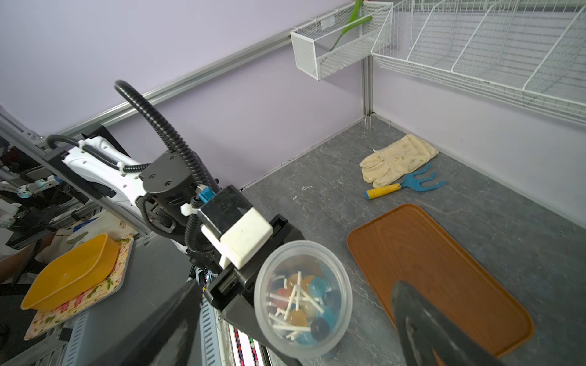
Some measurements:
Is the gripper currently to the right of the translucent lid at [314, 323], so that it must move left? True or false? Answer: false
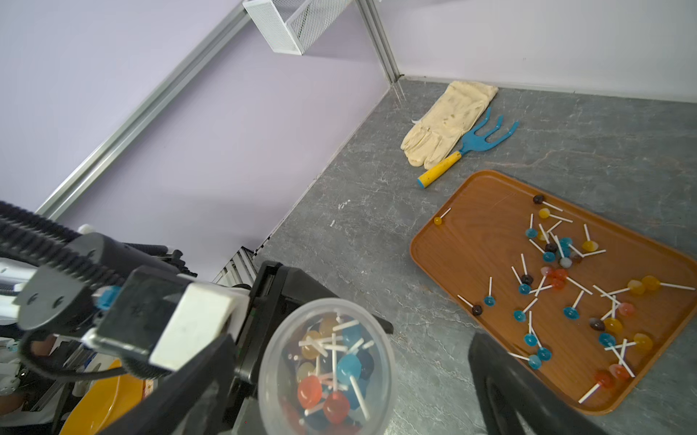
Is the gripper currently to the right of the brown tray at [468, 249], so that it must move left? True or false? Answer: false
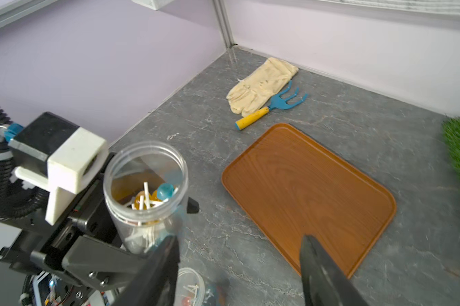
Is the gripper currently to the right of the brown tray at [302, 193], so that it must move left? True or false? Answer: false
